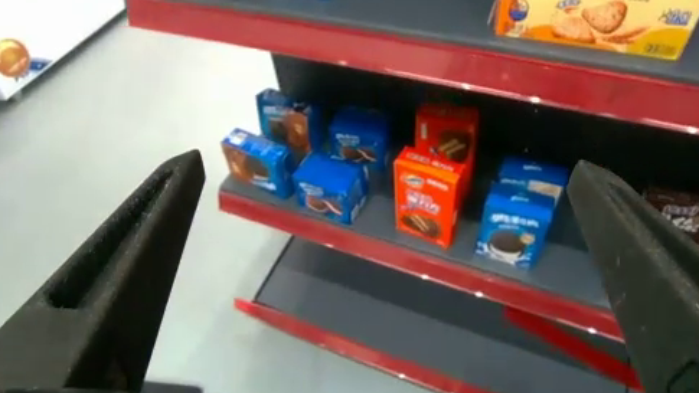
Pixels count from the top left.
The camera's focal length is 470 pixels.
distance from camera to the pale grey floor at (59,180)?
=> 179.1 centimeters
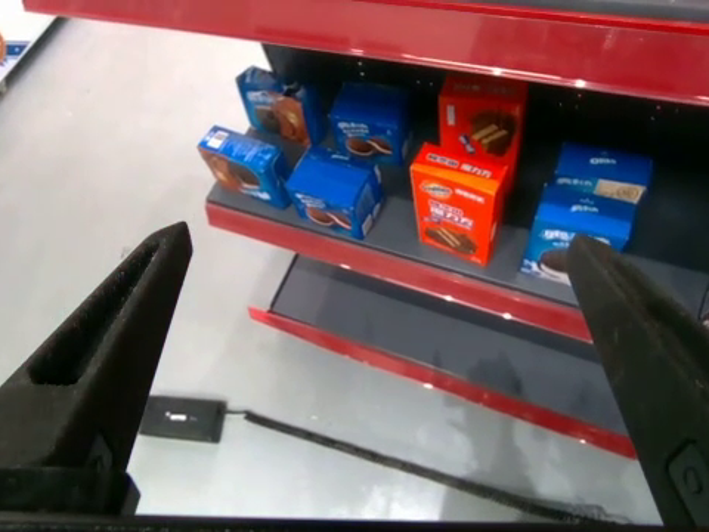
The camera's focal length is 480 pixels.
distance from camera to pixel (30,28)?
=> 200.6 centimeters
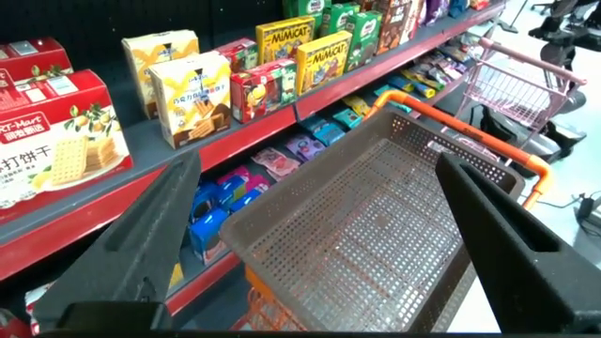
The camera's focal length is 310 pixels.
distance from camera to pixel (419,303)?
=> 55.3 centimeters
